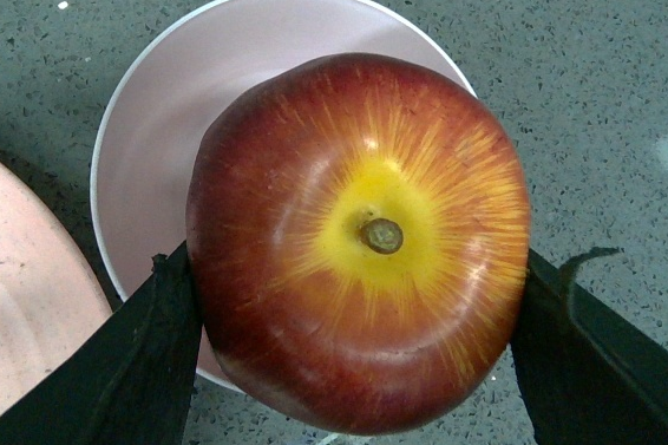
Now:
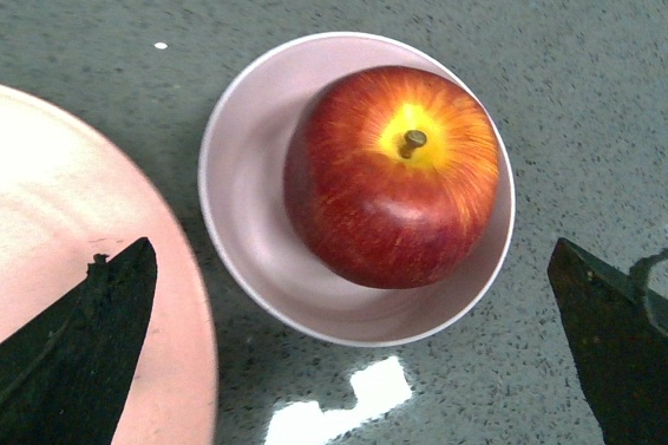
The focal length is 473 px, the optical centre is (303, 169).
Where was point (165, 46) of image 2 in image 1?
[68, 6]
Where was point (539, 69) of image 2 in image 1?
[541, 11]
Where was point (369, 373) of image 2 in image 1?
hidden
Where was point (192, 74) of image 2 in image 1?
[106, 42]
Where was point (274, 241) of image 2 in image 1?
hidden
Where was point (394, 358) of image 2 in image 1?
hidden
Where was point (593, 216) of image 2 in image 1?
[596, 191]
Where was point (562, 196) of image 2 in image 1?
[562, 169]
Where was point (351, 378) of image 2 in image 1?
hidden
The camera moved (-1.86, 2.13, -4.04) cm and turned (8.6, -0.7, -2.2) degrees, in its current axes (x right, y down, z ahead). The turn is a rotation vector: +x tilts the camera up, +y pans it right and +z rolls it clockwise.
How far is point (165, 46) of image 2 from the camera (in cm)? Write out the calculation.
Same point in image 1: (68, 6)
Lens distortion: small
With the camera's turn undone = (68, 6) rotated by (-8.6, 0.7, 2.2) degrees = (89, 74)
Shift in x = 89 − 165 = -76 px
Pixels from centre = 89 − 303 = -214 px
Depth = (focal length × move right − pixels from centre × move ahead) / shift = (473 × (-1.86) − (-214) × (-4.04)) / (-76) = (-879.78 − 864.56) / (-76) = -1744.34 / (-76) = 23.0 cm
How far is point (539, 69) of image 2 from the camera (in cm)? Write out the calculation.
Same point in image 1: (541, 11)
Lens distortion: small
With the camera's turn undone = (541, 11) rotated by (-8.6, 0.7, 2.2) degrees = (544, 95)
Shift in y = 95 − 69 = 26 px
Pixels from centre = 95 − 169 = -74 px
Depth = (focal length × move down − pixels from centre × move ahead) / shift = (473 × 2.13 − (-74) × (-4.04)) / 26 = (1007.49 − 298.96) / 26 = 708.53 / 26 = 27.3 cm
